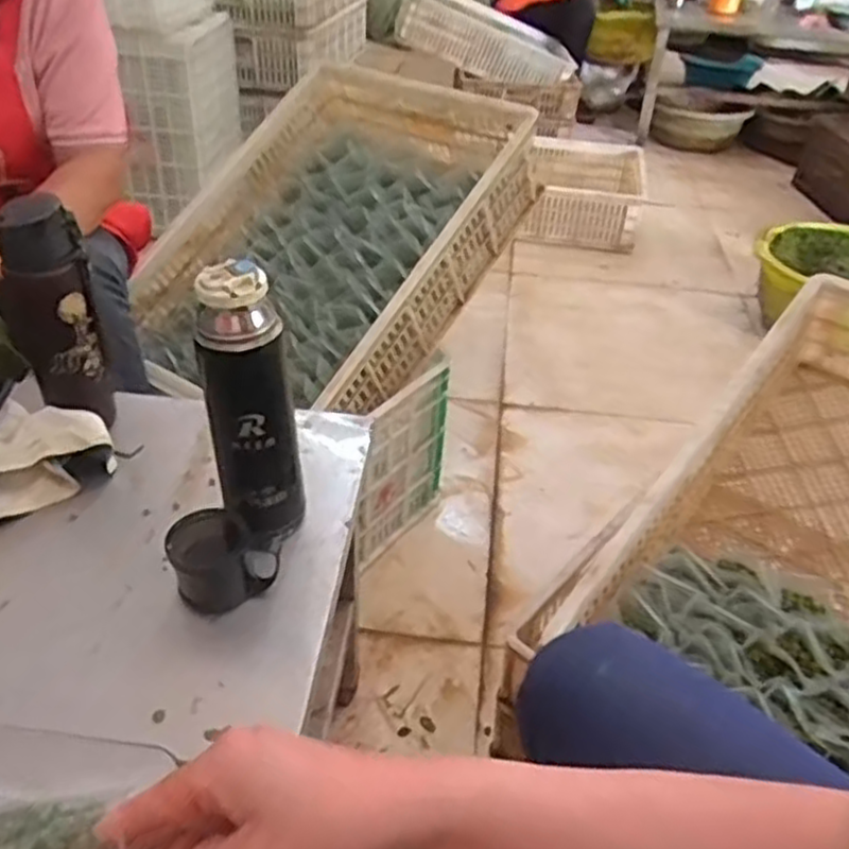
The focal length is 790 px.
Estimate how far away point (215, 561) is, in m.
0.582
